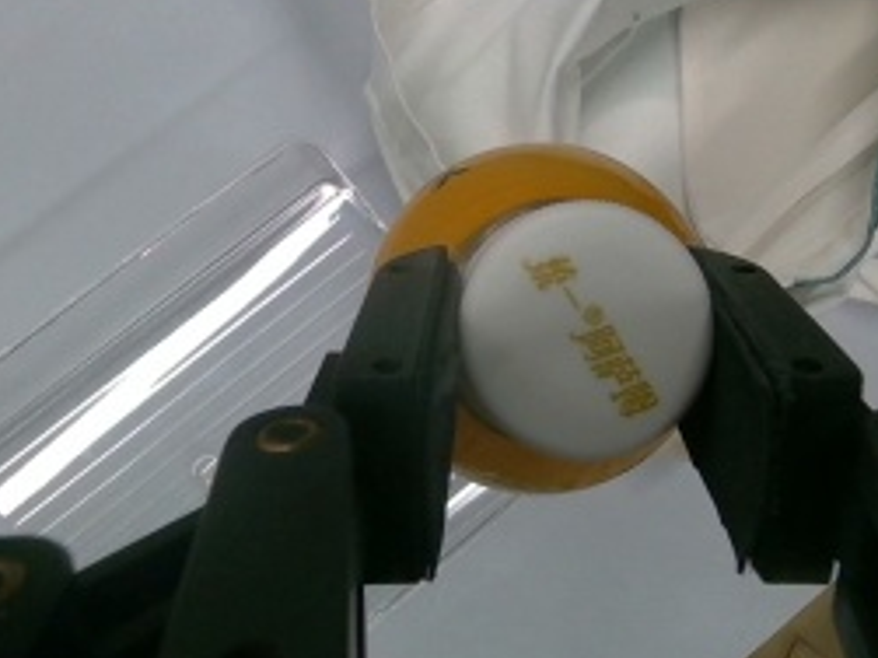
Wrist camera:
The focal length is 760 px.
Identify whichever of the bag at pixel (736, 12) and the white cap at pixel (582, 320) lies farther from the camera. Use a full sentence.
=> Between the bag at pixel (736, 12) and the white cap at pixel (582, 320), the one lying at greater depth is the bag.
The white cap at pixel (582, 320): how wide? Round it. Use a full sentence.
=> The white cap at pixel (582, 320) is approximately 0.03 m in width.
